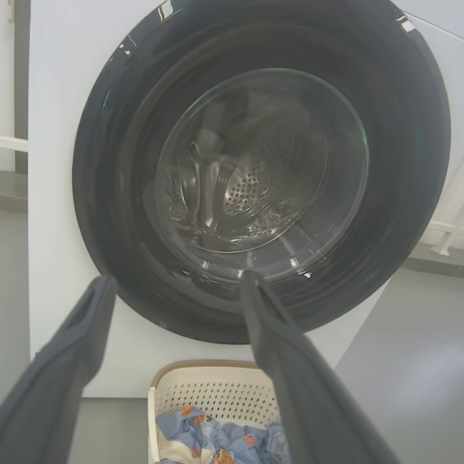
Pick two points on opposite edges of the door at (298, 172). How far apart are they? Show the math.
Real span ~ 45.7 cm
Endpoints: (73, 172), (446, 172)
Span in the image = 446 - 73 = 373 px
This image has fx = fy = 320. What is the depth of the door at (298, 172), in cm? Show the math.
Distance from the camera = focal length * real span / span in the image = 320 * 45.7 / 373 = 39.2 cm
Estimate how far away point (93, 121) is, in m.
0.332
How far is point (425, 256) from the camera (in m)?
1.433
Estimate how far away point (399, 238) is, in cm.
44.3
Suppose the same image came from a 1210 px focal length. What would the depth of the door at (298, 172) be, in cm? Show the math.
Distance from the camera = focal length * real span / span in the image = 1210 * 45.7 / 373 = 148.2 cm
